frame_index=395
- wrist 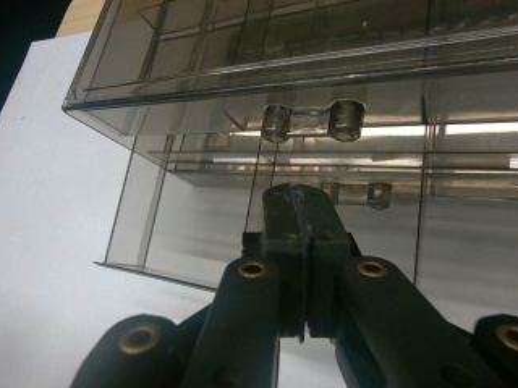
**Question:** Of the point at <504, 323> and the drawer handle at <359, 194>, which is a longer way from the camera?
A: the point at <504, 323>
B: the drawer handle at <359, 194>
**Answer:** B: the drawer handle at <359, 194>

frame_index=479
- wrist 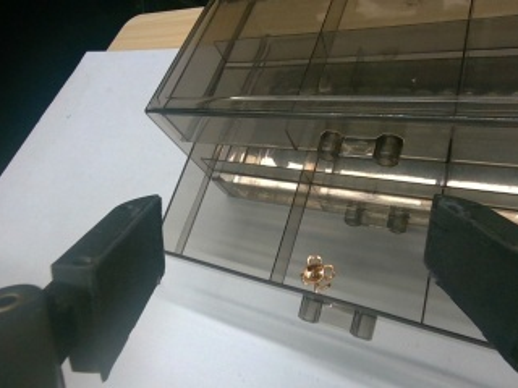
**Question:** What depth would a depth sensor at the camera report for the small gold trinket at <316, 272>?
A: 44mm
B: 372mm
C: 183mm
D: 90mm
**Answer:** C: 183mm

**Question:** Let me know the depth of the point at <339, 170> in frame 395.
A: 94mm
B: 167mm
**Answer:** B: 167mm

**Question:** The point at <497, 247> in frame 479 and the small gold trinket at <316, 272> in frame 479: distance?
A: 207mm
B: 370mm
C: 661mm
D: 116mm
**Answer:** D: 116mm

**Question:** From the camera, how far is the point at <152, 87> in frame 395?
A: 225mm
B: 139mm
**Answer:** B: 139mm

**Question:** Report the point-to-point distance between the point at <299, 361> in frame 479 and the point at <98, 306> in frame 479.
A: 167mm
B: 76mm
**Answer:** A: 167mm

